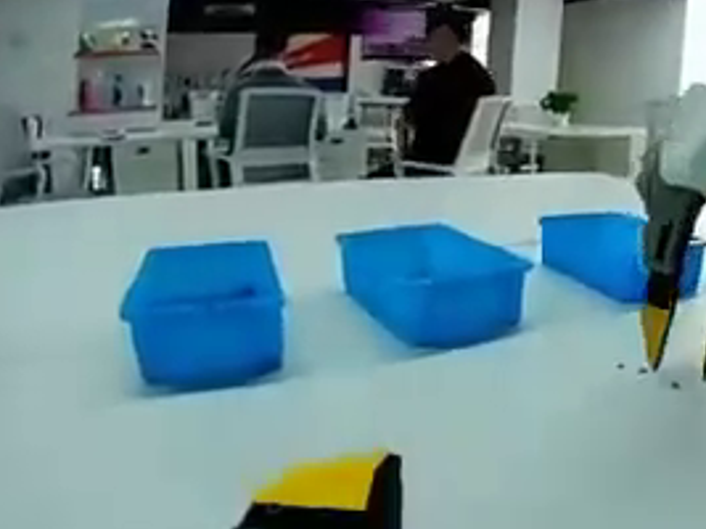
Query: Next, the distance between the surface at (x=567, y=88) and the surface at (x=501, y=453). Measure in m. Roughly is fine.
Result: 5.0
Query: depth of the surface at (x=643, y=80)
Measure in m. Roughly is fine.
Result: 4.0
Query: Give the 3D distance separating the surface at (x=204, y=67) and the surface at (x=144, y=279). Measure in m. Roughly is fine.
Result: 4.6
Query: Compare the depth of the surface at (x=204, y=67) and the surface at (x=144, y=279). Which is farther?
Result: surface at (x=204, y=67)
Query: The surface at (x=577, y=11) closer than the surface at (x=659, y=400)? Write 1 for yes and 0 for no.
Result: 0
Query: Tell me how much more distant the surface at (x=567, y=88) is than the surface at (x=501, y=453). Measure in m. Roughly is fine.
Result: 4.4
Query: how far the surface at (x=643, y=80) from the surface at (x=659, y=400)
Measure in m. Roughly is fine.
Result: 4.6
